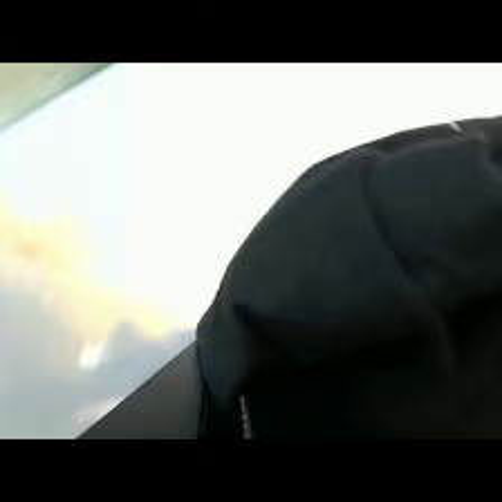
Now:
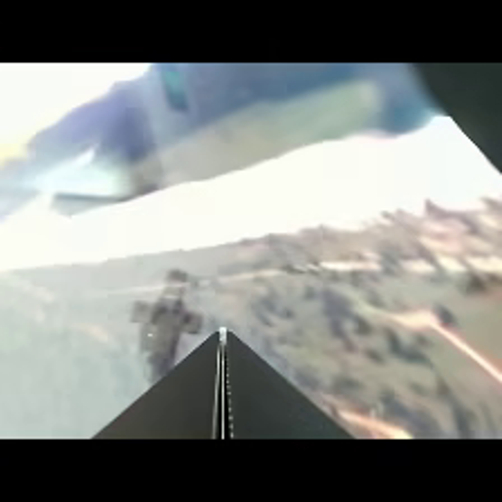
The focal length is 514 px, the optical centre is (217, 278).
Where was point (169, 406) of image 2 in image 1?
on the gripper
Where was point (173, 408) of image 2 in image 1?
on the gripper
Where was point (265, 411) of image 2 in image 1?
on the gripper
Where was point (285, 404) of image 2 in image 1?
on the gripper
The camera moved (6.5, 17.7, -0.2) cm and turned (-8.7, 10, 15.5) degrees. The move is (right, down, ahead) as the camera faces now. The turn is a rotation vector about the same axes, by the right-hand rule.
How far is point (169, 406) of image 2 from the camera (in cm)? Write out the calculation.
Match in image 1: it moves with the camera, so can't triangulate
Estimated depth ≈ 13.3 cm
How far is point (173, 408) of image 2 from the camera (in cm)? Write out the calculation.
Match in image 1: it moves with the camera, so can't triangulate
Estimated depth ≈ 13.2 cm
